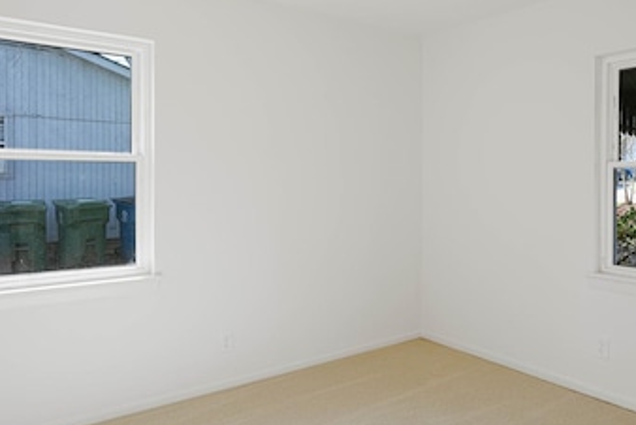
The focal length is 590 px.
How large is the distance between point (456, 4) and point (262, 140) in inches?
61.6

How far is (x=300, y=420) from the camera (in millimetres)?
3301

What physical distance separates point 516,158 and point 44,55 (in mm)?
2947

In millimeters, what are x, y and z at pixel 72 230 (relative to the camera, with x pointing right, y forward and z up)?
(-1361, 3401, -106)

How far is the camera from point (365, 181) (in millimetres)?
4497

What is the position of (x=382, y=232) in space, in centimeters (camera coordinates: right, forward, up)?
(52, 461, -16)

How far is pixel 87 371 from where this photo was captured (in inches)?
130

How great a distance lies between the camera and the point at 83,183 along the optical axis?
3423 millimetres

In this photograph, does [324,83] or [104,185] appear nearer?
[104,185]

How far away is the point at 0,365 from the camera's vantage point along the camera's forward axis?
306cm

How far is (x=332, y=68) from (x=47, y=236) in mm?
2179

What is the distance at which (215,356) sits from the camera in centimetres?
378

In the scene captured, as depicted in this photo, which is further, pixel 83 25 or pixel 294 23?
pixel 294 23

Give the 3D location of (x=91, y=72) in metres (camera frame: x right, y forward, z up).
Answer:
(-1.25, 3.40, 0.77)

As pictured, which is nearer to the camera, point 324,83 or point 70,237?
point 70,237

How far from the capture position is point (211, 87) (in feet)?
12.2

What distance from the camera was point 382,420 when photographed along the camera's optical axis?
326 cm

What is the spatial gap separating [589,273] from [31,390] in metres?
3.25

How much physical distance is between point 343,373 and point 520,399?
1198 millimetres

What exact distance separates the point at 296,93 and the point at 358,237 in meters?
1.17

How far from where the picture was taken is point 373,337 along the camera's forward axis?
15.0 ft
